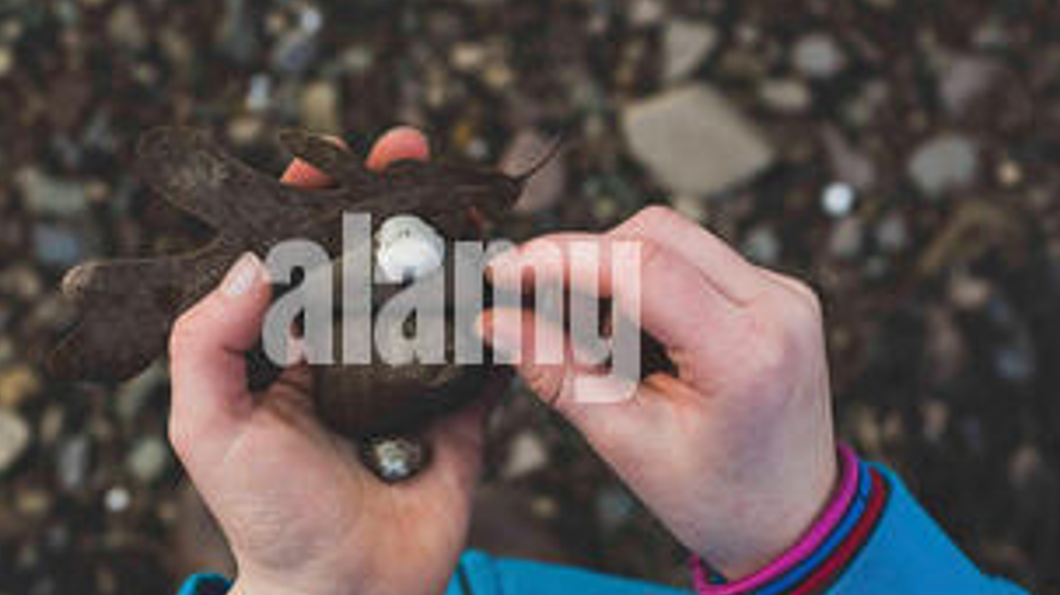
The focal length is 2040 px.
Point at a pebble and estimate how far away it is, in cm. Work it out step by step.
Position in the image: (694, 141)
Edges: (624, 117), (771, 162)
Span in pixels = √((771 - 624)² + (162 - 117)²) = 154 px
Physical span ≈ 6.2 cm
Distance = focal length × physical span / span in pixels = 2040 × 6.2 / 154 = 82.1 cm
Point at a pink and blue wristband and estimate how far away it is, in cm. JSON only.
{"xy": [806, 551], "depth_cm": 57.2}
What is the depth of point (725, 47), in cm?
82.8
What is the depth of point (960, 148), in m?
0.813
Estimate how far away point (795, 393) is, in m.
0.552
